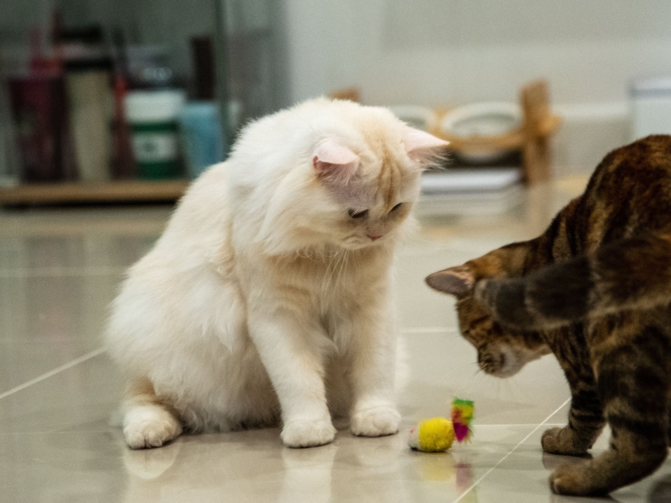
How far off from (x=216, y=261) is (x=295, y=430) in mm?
328

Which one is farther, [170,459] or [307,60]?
[307,60]

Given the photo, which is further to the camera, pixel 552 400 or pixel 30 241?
pixel 30 241

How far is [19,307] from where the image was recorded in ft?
11.0

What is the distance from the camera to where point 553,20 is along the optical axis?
17.4ft

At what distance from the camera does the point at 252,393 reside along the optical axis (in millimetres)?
1983

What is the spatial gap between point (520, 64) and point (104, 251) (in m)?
2.38

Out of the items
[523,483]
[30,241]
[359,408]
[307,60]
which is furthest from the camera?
[307,60]

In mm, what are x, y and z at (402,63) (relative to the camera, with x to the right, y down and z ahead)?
(349, -976, 5548)

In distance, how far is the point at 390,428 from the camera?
1.88 meters

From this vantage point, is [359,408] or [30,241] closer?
[359,408]

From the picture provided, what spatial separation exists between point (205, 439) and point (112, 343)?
266 mm

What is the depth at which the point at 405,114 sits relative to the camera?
535 centimetres

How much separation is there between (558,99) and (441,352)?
3146 mm

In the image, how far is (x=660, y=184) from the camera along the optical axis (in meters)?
1.45

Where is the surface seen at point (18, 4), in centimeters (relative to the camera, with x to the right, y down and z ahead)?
(-164, -128, 559)

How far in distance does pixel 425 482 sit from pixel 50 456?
0.70 meters

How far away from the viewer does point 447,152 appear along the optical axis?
16.4 ft

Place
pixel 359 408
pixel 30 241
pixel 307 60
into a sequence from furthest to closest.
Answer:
1. pixel 307 60
2. pixel 30 241
3. pixel 359 408

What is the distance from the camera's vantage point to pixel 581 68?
5.31m

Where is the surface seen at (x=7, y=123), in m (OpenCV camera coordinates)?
(-1.74, -0.68, 5.73)

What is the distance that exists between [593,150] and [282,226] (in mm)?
3919

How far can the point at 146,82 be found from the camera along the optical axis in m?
5.63
